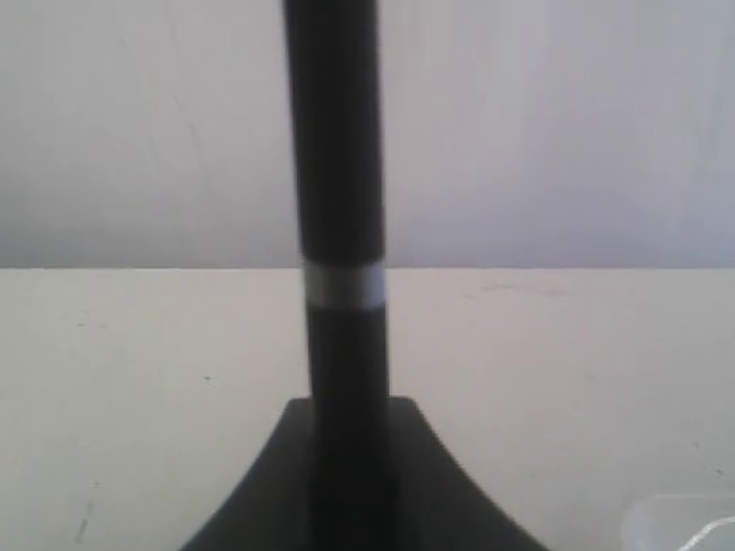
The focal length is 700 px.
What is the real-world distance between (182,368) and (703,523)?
0.370 metres

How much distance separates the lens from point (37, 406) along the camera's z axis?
1.689 feet

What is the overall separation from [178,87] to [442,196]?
26.7 centimetres

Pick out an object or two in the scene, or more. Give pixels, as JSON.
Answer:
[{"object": "brush", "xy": [340, 168]}]

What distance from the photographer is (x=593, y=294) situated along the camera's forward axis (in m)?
0.614

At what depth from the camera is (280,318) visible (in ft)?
1.948

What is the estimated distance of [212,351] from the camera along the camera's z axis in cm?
56.2

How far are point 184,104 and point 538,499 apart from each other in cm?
44.1

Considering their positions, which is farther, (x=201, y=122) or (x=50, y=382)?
(x=201, y=122)

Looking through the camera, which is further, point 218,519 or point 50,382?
point 50,382

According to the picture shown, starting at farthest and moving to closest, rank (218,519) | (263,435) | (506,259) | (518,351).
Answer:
(506,259) > (518,351) > (263,435) > (218,519)

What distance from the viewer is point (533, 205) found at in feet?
2.262

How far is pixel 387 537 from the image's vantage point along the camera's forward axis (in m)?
0.096

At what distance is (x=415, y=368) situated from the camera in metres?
0.544

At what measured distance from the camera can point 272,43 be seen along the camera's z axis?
1.951 ft

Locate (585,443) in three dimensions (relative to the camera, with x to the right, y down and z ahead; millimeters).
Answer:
(147, 114, 485)

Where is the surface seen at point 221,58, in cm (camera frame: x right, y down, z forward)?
(-12.7, -18.8, 60.3)

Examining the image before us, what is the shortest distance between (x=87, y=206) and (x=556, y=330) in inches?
18.45
